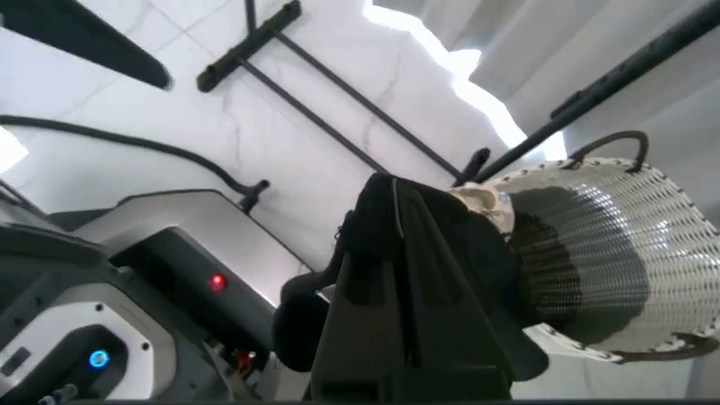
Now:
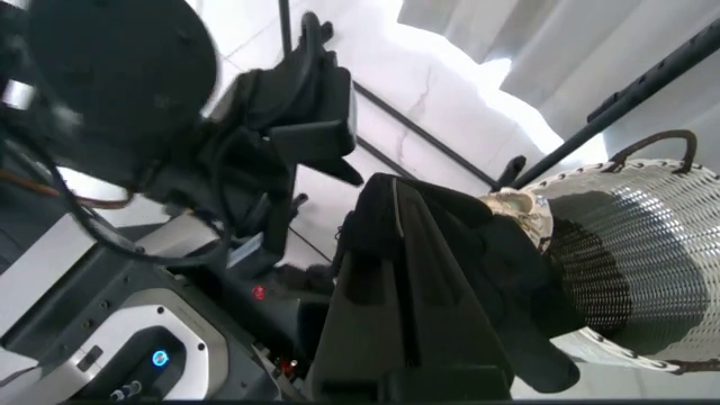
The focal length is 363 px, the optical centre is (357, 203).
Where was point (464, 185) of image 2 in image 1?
[431, 176]
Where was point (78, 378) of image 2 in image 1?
[2, 383]
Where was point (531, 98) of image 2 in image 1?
[498, 91]
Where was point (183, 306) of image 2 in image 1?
[126, 302]
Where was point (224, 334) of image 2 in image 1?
[171, 332]
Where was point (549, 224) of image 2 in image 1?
[510, 220]
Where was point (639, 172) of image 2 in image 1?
[595, 170]
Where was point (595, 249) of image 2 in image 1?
[551, 241]
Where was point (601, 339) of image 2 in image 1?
[553, 332]
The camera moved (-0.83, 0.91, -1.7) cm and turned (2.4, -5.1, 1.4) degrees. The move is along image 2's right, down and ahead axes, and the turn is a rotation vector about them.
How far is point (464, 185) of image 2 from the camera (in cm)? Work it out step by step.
Same point in image 1: (431, 176)
Lens distortion: small
Corrected for the turn = (431, 176) rotated by (-2.4, 5.1, -1.4) degrees = (465, 189)
Disparity in y = 189 − 185 = 4 px, too small to triangulate
Depth by eye ≈ 105.7 cm
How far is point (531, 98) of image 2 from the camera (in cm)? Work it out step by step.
Same point in image 1: (498, 91)
Lens distortion: small
Corrected for the turn = (498, 91) rotated by (-2.4, 5.1, -1.4) degrees = (532, 100)
Disparity in y = 100 − 98 = 2 px, too small to triangulate
Depth by eye ≈ 113.0 cm
